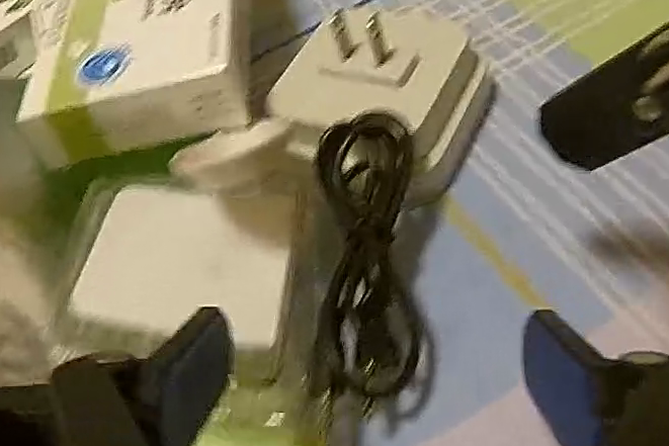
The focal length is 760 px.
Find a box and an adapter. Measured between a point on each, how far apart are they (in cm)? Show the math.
Box: at (146, 64), depth ≈ 21.9 cm
Adapter: at (410, 64), depth ≈ 23.3 cm
Difference across the image ≈ 7.9 cm
Depth difference = 23.3 − 21.9 = 1.4 cm
Straight-line distance = √(difference across the image² + depth difference²) = √(7.9² + 1.4²) = 8.0 cm
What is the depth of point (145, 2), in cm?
24.1
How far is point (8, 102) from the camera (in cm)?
25.5
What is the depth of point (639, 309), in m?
0.191
